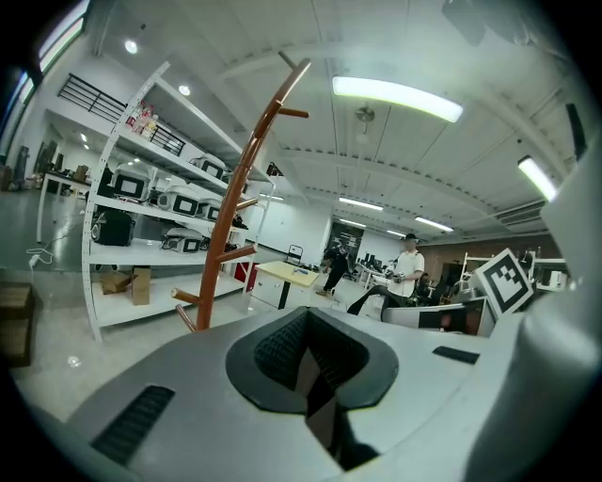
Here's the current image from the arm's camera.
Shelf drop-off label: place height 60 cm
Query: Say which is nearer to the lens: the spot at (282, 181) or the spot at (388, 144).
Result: spot at (388, 144)
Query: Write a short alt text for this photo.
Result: A fisheye view of a bright workshop with a wooden peg stand, white shelves of equipment and people in the background.
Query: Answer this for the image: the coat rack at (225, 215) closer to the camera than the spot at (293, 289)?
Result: yep
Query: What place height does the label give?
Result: The label gives a place height of 60 cm.
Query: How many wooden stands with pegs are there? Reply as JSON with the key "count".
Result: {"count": 1}
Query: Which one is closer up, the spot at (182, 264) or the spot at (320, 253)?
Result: spot at (182, 264)
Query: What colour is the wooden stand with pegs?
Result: The wooden stand with pegs is reddish-brown.
